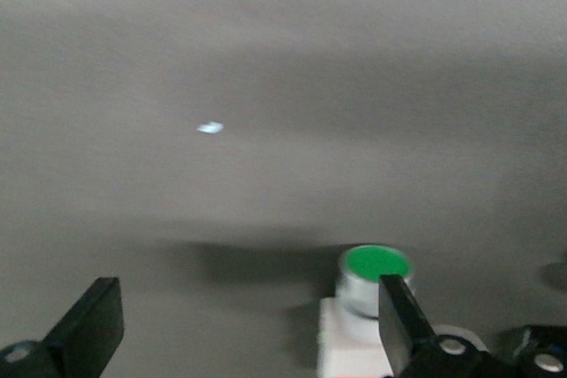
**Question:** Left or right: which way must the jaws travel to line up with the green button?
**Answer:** Right

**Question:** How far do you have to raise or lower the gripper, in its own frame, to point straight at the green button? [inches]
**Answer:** 0.6 inches up

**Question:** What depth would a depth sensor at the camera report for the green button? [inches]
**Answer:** Approximately 6.7 inches

